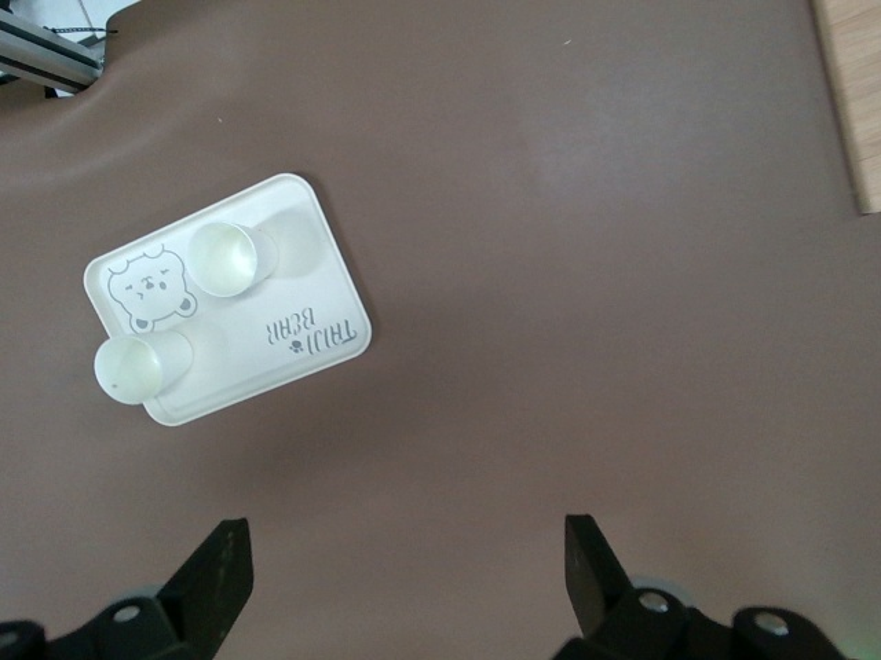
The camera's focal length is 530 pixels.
Is a left pan the correct fix for the tray at (300, 322) being off-centre? Answer: Yes
If the arm reached for the image centre instead of the cup, which way would it need to shift to reach the cup, left or right? Answer: Left
